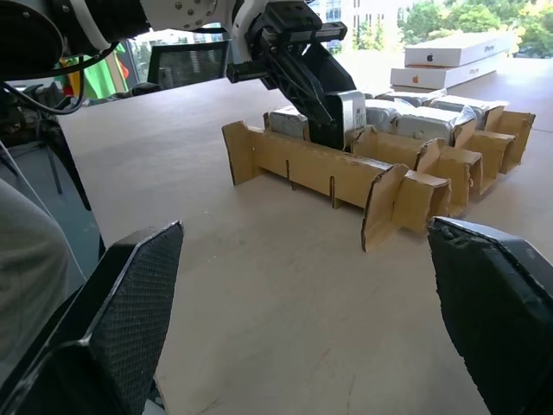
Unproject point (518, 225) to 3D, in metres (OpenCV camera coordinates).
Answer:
(0.151, 0.011, 0.207)

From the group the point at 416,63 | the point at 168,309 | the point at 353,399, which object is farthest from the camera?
the point at 416,63

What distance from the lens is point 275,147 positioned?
27.8 cm

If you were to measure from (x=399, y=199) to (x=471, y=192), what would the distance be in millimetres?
62

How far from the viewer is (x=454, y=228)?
88 millimetres

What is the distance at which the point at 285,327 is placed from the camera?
156 millimetres

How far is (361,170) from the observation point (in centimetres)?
22.2

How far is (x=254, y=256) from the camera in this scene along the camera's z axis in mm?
205

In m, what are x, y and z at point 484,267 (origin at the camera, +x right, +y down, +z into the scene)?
(0.046, 0.013, 0.073)

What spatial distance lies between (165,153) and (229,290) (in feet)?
0.81

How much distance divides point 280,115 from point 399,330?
7.58 inches

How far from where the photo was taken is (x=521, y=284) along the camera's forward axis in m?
0.06

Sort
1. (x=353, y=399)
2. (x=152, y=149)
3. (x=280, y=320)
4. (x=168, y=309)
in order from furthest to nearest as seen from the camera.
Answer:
(x=152, y=149), (x=280, y=320), (x=353, y=399), (x=168, y=309)

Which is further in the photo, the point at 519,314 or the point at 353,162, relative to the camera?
the point at 353,162

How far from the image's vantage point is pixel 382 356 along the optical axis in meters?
0.14

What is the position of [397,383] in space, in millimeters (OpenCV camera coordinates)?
(47, 66, 127)

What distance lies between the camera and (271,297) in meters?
0.17

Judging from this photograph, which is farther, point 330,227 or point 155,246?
point 330,227

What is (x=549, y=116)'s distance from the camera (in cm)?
36.8

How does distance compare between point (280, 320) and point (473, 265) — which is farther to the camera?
point (280, 320)

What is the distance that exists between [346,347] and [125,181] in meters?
0.26

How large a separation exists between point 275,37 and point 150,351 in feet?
0.77

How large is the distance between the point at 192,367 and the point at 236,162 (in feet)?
0.60
